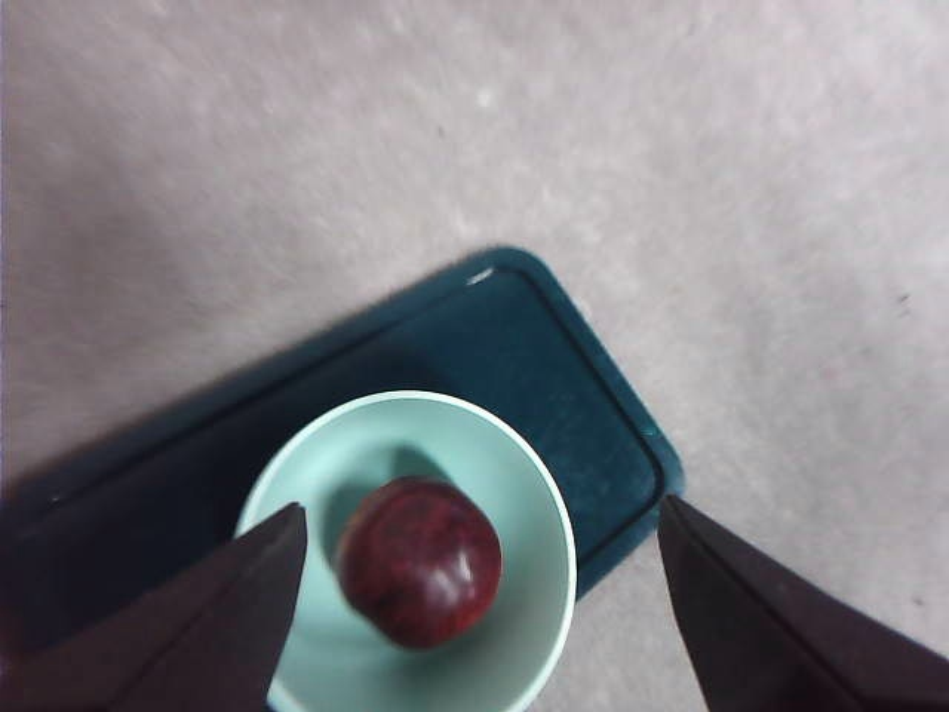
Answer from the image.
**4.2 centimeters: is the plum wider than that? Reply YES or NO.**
YES

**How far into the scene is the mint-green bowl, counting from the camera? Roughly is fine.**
Its depth is about 28 centimeters.

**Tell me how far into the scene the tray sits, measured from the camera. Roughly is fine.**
The depth is 34 centimeters.

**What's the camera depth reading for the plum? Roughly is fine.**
24 centimeters, roughly.

